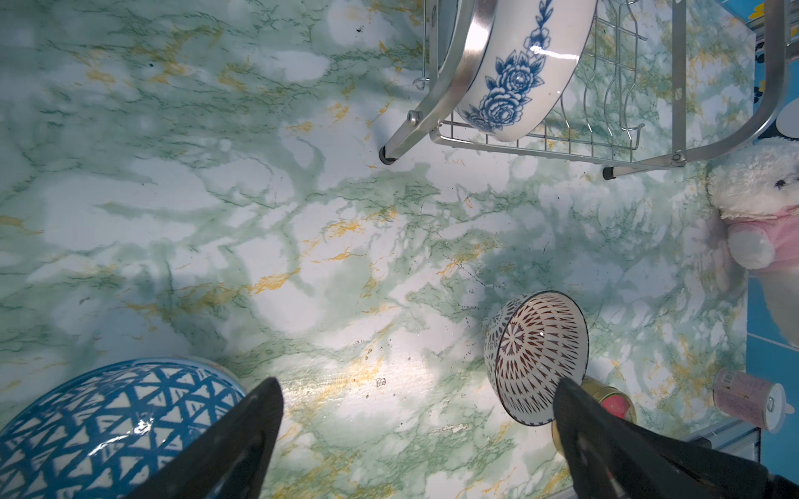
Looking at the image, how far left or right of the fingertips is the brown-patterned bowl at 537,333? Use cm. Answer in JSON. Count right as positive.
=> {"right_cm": 13.7}
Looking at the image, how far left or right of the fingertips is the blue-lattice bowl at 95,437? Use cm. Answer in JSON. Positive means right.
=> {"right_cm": -19.0}
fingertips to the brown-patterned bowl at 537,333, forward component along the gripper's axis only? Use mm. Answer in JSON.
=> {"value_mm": 165}
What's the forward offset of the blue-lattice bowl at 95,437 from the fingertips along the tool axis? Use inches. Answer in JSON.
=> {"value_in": 1.4}
